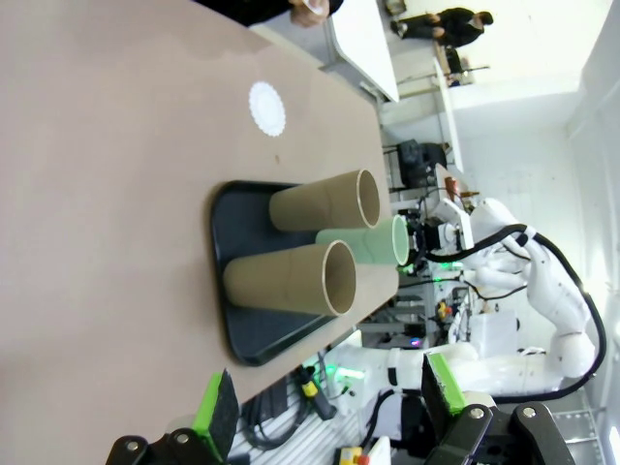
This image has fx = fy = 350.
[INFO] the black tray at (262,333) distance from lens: 51cm
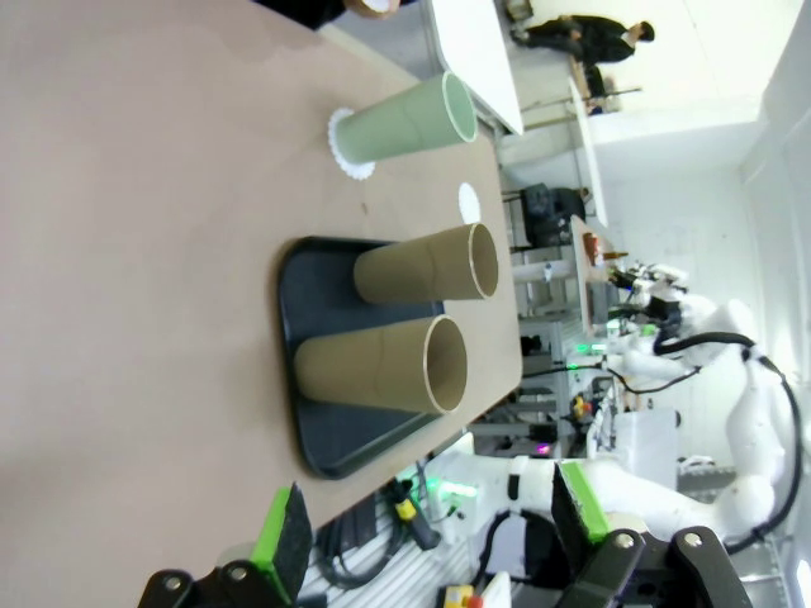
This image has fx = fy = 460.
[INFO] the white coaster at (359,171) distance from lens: 58cm
